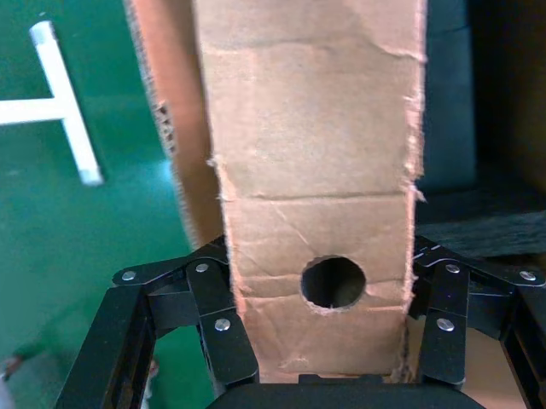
<question>checking depth order, the spot at x=489, y=276 or the spot at x=461, y=198 nearer the camera?</question>
<answer>The spot at x=489, y=276</answer>
<question>distance camera the spot at x=531, y=184</question>
<answer>354 mm</answer>
<question>Camera distance of the spot at x=10, y=66?</question>
<answer>1213 mm</answer>
<question>closest to cam between the spot at x=177, y=276 and the spot at x=504, y=252?</question>
<answer>The spot at x=177, y=276</answer>
<question>From this vantage point, how far off is the spot at x=125, y=309?</question>
<answer>104 mm</answer>
